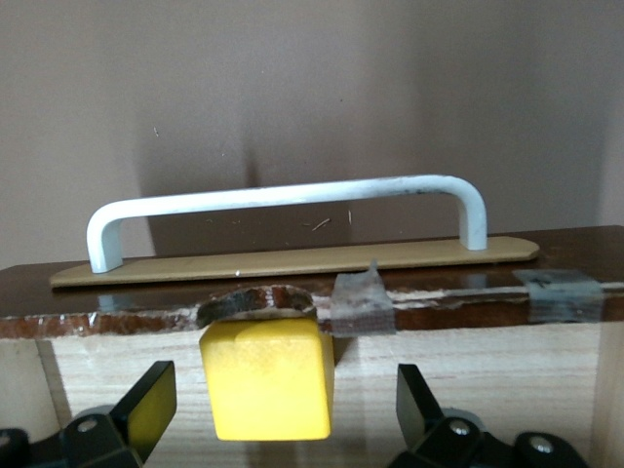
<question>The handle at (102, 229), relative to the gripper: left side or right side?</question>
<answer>left</answer>
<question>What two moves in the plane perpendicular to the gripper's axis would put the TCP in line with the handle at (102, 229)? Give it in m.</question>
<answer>left by 0.081 m, up by 0.062 m</answer>
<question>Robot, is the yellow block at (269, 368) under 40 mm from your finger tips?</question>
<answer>yes</answer>
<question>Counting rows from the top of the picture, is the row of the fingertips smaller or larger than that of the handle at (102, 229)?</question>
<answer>larger</answer>
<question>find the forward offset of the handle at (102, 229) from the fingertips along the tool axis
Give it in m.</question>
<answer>0.006 m</answer>
